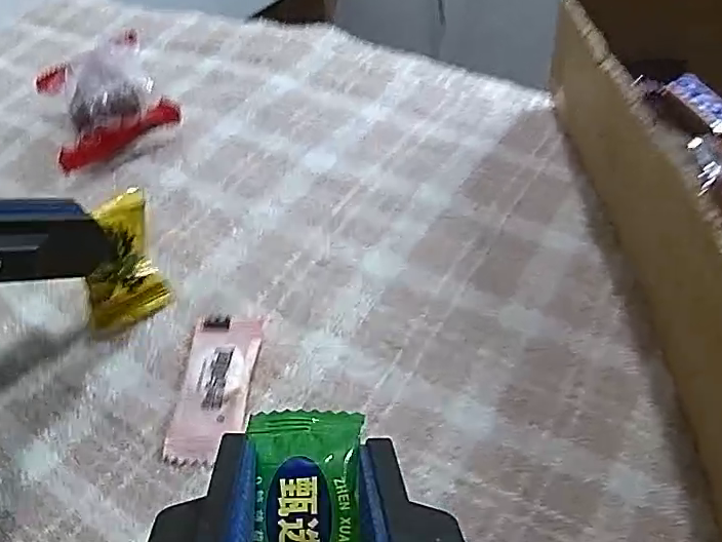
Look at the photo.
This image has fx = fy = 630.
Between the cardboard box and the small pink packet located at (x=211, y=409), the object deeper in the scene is the cardboard box.
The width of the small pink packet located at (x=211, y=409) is 2.0 centimeters.
